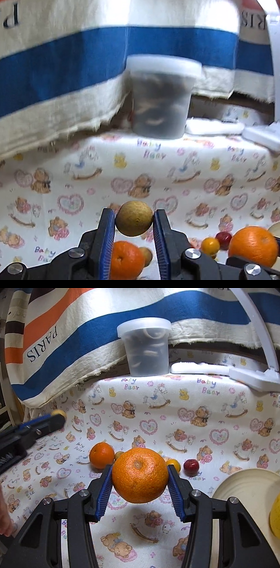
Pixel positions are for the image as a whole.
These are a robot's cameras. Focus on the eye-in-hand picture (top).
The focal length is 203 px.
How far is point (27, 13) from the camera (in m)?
0.15
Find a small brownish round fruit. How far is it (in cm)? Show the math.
Location: (134, 218)
Opposite edges: (134, 200), (134, 236)
Apparent size = 236 - 200 = 36 px
Physical size ~ 2.2 cm
Distance = focal length * physical size / apparent size = 203 * 2.2 / 36 = 12.4 cm
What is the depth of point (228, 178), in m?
0.28
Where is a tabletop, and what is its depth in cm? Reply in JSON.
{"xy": [0, 239], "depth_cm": 23.8}
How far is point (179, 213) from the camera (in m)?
0.29
